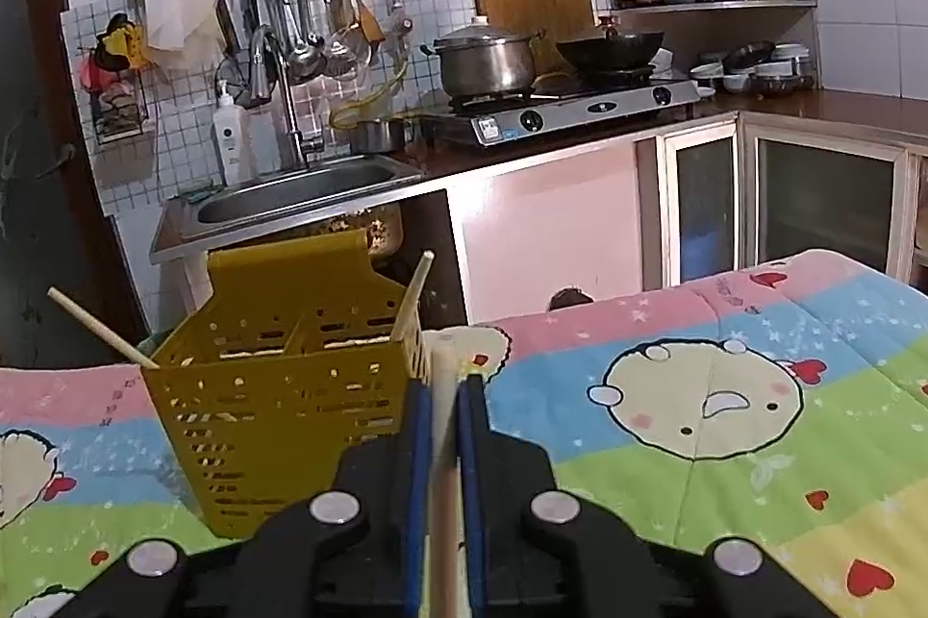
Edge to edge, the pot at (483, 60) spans 23.2 centimeters.
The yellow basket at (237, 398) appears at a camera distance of 29.5 centimeters.
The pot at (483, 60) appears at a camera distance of 138.5 centimeters.
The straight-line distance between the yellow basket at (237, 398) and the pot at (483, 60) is 122.4 centimeters.
